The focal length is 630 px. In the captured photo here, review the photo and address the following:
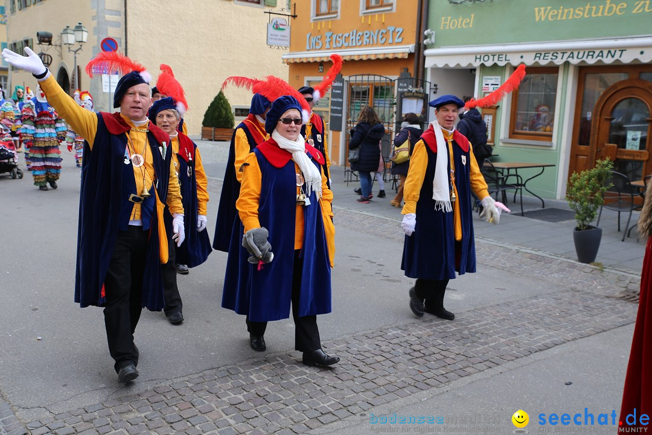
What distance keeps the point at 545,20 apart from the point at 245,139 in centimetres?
836

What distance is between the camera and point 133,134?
4043mm

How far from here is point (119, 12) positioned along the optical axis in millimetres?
23922

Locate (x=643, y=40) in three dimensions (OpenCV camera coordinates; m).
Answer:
(5.11, -2.85, 10.17)

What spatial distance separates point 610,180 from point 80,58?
2168 cm

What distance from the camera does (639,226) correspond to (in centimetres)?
265

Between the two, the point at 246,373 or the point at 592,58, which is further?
the point at 592,58

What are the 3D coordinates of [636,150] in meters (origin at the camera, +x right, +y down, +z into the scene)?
(5.37, -1.16, 10.93)

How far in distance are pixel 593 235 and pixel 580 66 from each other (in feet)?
17.5

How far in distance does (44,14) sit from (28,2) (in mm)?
2987

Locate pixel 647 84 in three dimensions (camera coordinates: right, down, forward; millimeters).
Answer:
(5395, -2224, 10617)

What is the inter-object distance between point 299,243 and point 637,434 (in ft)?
7.62

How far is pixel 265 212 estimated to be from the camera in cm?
418

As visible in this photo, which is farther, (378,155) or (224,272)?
(378,155)

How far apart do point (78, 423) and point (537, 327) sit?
3720 mm

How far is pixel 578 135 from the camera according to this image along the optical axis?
1174 cm

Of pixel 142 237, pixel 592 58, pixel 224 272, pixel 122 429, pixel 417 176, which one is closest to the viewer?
pixel 122 429

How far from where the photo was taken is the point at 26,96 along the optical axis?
1395cm

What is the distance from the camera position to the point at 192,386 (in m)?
4.00

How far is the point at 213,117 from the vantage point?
2441 cm

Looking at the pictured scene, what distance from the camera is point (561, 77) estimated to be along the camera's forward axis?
11.7 metres

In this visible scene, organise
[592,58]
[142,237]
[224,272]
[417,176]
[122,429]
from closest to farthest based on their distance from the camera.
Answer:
[122,429]
[142,237]
[417,176]
[224,272]
[592,58]

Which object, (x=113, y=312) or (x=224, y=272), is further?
(x=224, y=272)
